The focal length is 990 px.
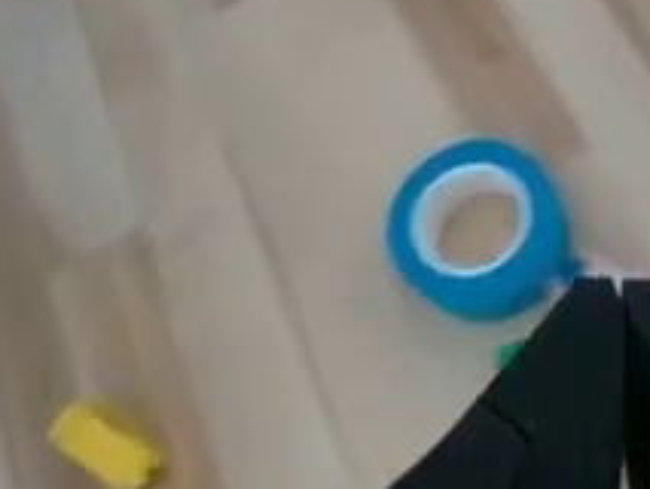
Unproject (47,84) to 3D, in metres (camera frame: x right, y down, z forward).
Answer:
(-0.125, -0.075, 0.487)

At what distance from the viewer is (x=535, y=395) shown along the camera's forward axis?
0.08 m

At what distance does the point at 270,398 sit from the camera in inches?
15.22

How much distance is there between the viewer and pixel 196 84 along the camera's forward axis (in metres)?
0.45

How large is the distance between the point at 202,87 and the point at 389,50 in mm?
86

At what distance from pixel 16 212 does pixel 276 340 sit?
145mm

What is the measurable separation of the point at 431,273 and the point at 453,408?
4.9 cm

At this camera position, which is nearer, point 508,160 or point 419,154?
point 508,160

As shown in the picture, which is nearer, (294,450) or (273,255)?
(294,450)

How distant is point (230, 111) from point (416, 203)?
117 millimetres

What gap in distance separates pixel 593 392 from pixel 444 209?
287mm

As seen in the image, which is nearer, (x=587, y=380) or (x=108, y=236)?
(x=587, y=380)

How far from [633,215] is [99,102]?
250mm

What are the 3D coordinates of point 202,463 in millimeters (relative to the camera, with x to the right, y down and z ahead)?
(-42, 79, 389)

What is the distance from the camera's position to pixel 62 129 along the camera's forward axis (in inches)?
18.64

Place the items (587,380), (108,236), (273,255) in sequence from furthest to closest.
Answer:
(108,236), (273,255), (587,380)

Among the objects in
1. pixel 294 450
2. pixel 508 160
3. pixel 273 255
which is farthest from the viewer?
pixel 273 255

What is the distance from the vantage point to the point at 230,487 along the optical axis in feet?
1.25

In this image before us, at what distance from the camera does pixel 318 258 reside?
1.305 ft

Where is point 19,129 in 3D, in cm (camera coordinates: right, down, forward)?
(-13.5, -5.3, 48.3)

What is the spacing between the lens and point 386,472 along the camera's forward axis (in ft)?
1.18

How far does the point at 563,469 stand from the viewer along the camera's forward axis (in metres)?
0.06

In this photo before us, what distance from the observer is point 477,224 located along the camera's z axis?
35.5 centimetres
